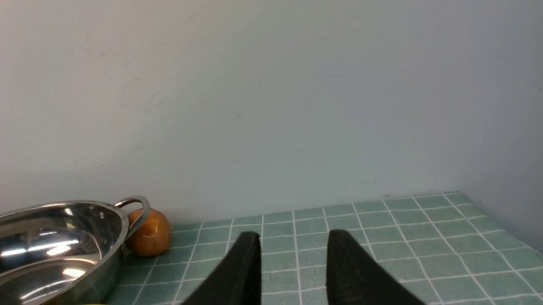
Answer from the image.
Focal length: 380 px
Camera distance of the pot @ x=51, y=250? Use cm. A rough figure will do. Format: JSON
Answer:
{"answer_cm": 55}
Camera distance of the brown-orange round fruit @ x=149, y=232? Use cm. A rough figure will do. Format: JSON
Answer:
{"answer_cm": 51}
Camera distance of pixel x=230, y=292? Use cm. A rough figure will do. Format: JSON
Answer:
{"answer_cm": 8}
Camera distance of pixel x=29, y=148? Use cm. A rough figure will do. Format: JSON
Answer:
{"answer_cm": 57}
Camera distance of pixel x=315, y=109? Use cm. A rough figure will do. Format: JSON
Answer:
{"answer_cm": 56}
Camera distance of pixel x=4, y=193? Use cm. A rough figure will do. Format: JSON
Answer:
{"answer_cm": 59}
